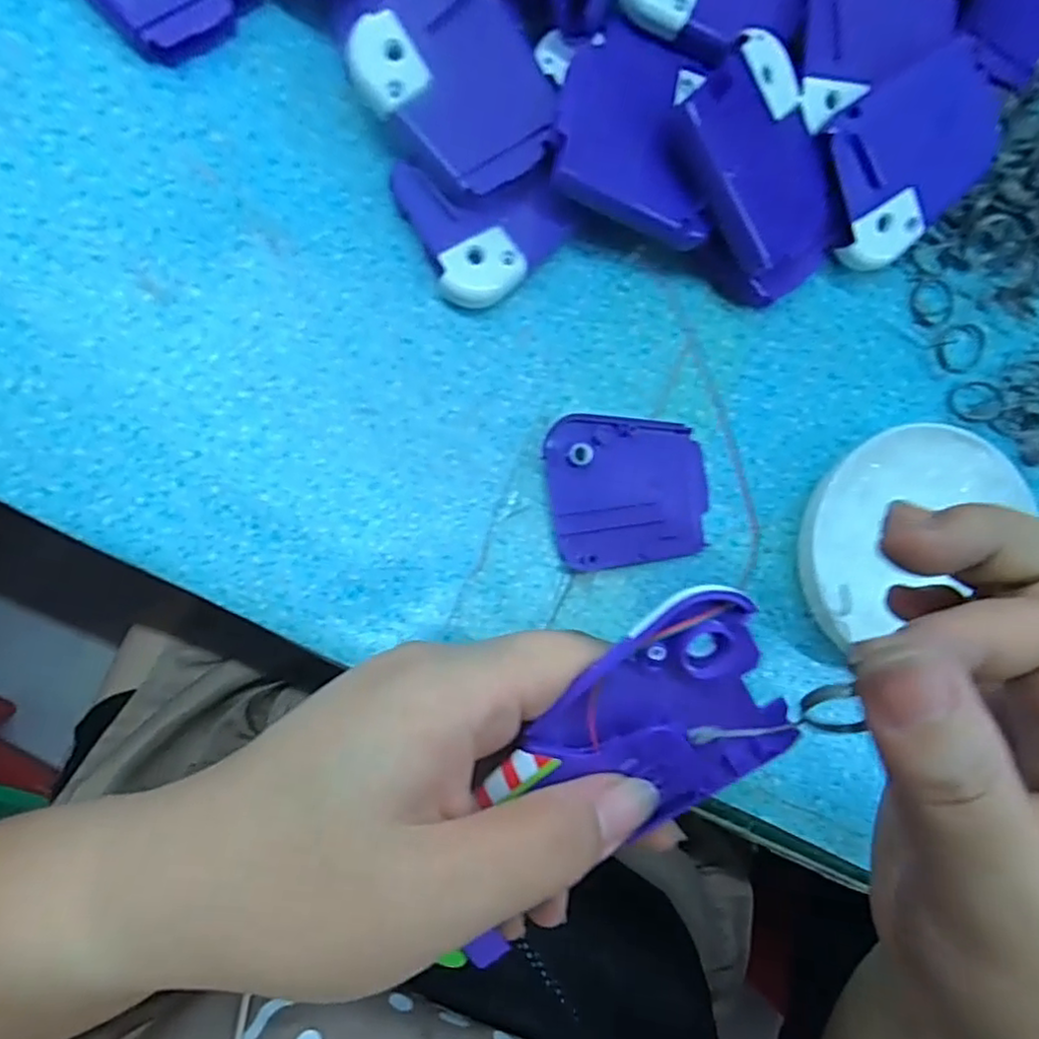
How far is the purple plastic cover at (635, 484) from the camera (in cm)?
23.9
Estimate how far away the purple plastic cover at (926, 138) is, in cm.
23.4
